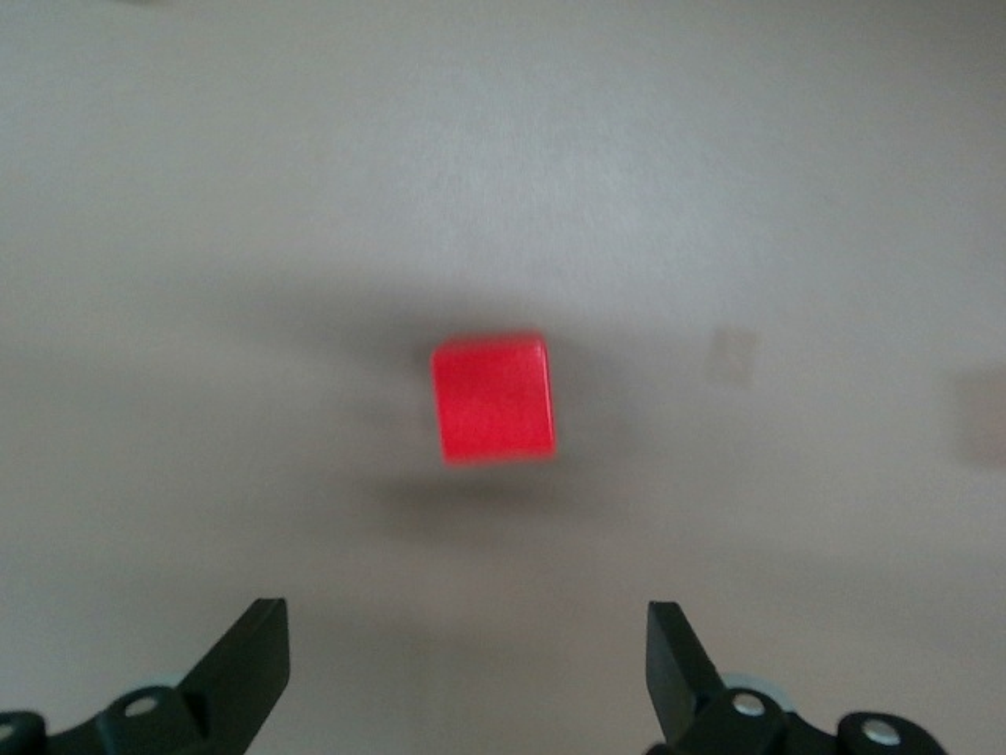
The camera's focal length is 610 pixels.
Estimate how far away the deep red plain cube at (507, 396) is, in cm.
26.1
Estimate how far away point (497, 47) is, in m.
0.279
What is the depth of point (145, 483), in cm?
32.4
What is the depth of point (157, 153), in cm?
28.9
